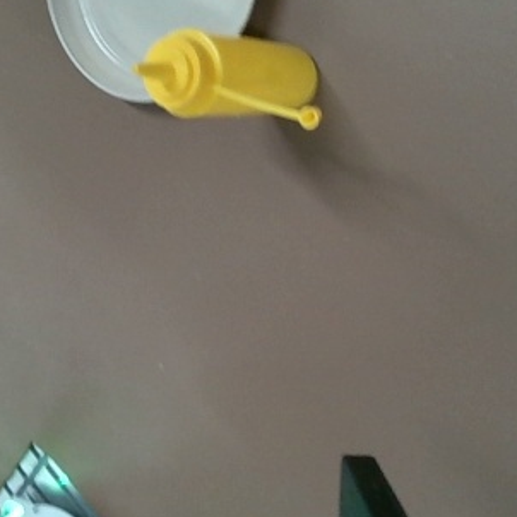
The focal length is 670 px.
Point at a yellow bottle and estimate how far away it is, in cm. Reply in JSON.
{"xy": [197, 72], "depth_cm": 34.4}
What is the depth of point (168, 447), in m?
0.601
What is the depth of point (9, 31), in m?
0.618
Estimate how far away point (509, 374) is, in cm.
43.0
